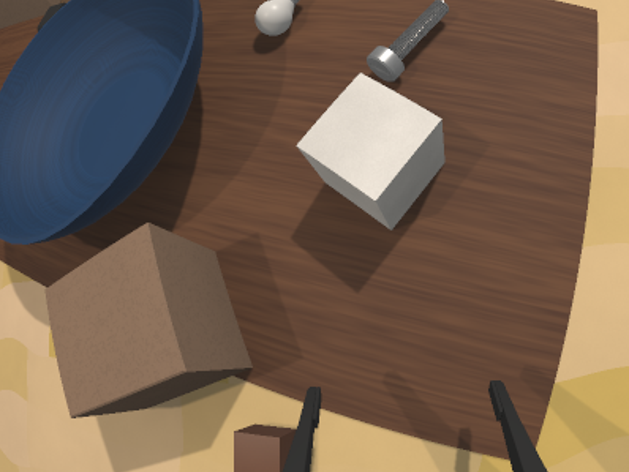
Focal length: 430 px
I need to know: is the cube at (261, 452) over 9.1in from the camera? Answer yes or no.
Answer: No
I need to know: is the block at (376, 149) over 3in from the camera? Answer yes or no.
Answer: Yes
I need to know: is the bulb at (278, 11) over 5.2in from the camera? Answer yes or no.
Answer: Yes
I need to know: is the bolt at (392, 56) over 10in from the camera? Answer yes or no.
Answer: No
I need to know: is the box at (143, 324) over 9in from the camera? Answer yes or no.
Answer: No
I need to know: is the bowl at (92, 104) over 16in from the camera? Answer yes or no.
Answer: No
